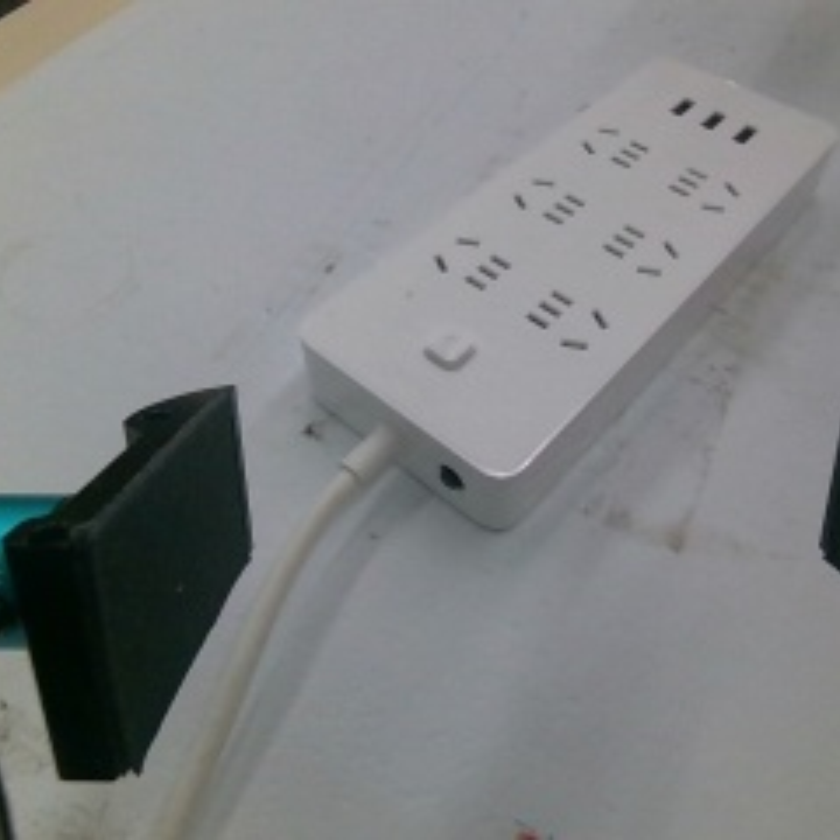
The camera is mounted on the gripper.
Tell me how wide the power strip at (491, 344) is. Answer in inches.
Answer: 3.6 in
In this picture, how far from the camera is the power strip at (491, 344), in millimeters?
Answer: 231 mm
